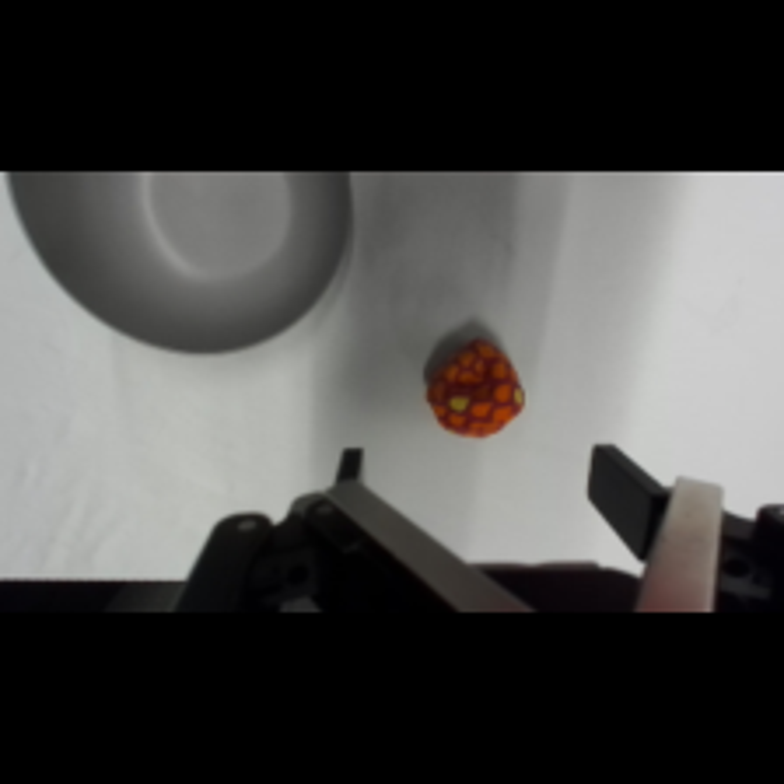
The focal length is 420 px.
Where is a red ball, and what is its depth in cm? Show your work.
Position in the image: (477, 390)
Edges: (444, 427), (508, 362)
Size in pixels = sqrt((508 - 444)**2 + (427 - 362)**2) = 91 px
Actual size ~ 5.9 cm
Distance = focal length * actual size / size in pixels = 420 * 5.9 / 91 = 27.2 cm
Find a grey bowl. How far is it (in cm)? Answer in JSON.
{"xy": [183, 253], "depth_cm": 28.5}
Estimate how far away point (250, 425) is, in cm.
33.2
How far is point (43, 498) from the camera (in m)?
0.344
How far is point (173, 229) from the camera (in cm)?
28.0
